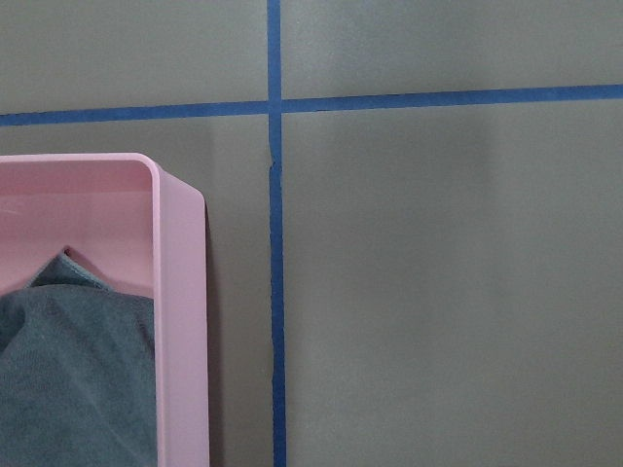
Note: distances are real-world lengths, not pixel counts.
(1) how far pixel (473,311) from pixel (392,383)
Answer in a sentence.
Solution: The 3D distance between pixel (473,311) and pixel (392,383) comes to 0.081m.
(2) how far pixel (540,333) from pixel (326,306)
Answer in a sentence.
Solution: The 3D distance between pixel (540,333) and pixel (326,306) comes to 0.158m.
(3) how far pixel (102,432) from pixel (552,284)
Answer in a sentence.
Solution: The 3D distance between pixel (102,432) and pixel (552,284) comes to 0.358m.
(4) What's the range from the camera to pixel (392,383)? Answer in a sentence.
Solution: The estimated depth of pixel (392,383) from the camera is 0.338m.
